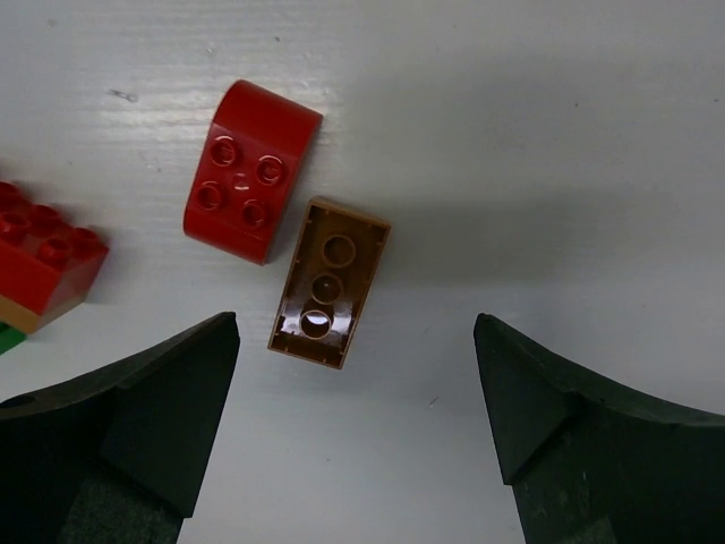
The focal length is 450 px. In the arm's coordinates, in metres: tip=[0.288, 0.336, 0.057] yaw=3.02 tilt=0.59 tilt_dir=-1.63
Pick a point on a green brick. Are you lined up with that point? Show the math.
Green brick: pixel (6, 342)
Going straight down, the gripper lands at: (361, 296)
Error right in the image ≈ -0.146 m
Error up in the image ≈ -0.020 m
Image right, in the arm's axes = (cos(yaw), sin(yaw)) = (cos(3.02), sin(3.02)) = (-0.993, 0.121)
Image up, in the arm's axes = (-sin(yaw), cos(yaw)) = (-0.121, -0.993)
Move = error right × image right + error up × image up = -0.146 × (-0.993, 0.121) + (-0.020) × (-0.121, -0.993) = (0.147, 0.002) m
Goal = tip + move = (0.288, 0.336) + (0.147, 0.002) = (0.435, 0.338) m
Distance to move = √(0.147² + 0.002²) = 0.147 m
Lined up (within 0.02 m)? 0.147 ≥ 0.02, so no
